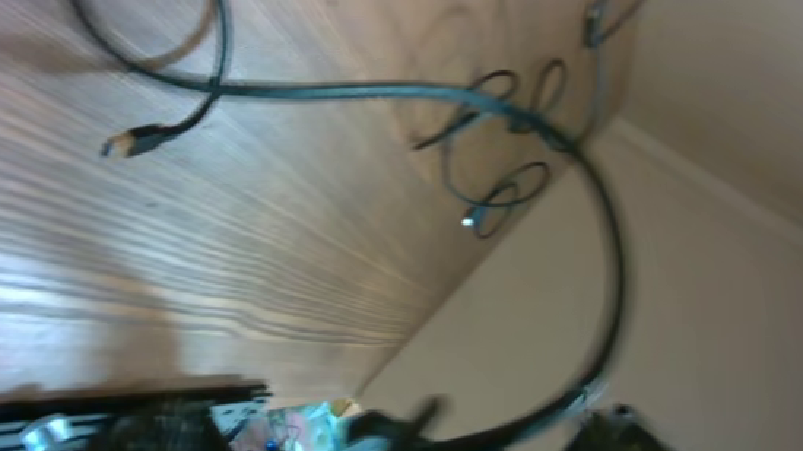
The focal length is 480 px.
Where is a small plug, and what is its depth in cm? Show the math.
Pixel: (135, 142)
Edge pixels: (101, 153), (166, 131)
Apparent size = √((166 - 101)² + (153 - 131)²) = 69 px
Physical size ≈ 3.8 cm
Depth = focal length · physical size / apparent size = 480 · 3.8 / 69 = 26.4 cm
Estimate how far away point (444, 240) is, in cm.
73.7
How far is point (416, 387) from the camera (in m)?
0.965
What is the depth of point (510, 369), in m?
0.911
